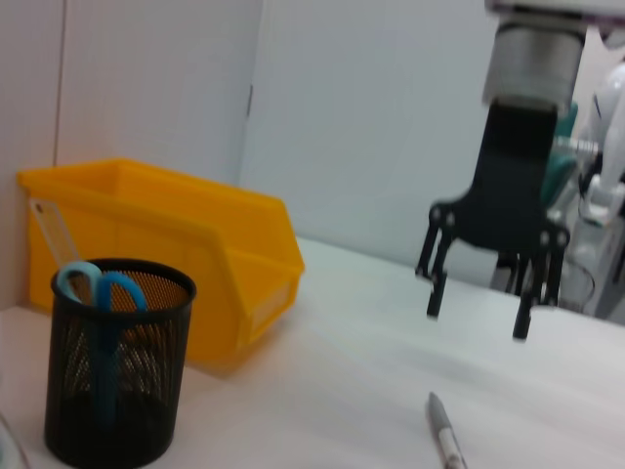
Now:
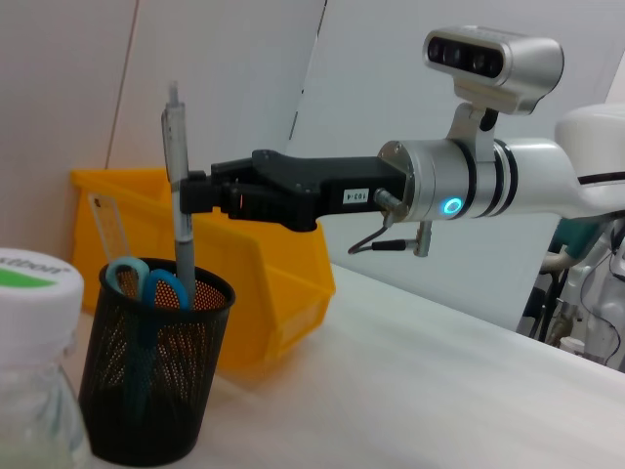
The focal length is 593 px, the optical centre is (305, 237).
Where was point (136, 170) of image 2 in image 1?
[87, 165]
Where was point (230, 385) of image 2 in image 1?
[204, 376]
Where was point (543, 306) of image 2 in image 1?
[518, 257]
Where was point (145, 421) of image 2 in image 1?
[115, 425]
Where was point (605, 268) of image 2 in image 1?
[575, 212]
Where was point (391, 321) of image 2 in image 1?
[364, 291]
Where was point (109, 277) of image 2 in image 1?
[61, 284]
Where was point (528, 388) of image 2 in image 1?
[503, 343]
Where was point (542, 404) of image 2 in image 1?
[517, 358]
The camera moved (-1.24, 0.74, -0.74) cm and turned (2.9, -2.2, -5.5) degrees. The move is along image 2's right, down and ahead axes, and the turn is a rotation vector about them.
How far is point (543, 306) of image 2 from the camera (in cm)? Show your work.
In image 1: (518, 257)
Lens distortion: small
Corrected for the turn = (518, 257) rotated by (-2.9, 2.2, 5.5) degrees = (541, 309)
Disparity in y = 309 - 306 = 3 px, too small to triangulate
Estimated depth: about 228.7 cm
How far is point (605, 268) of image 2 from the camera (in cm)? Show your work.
In image 1: (575, 212)
Lens distortion: small
Corrected for the turn = (575, 212) rotated by (-2.9, 2.2, 5.5) degrees = (603, 269)
Disparity in x = 603 - 605 = -2 px, too small to triangulate
Estimated depth: about 190.5 cm
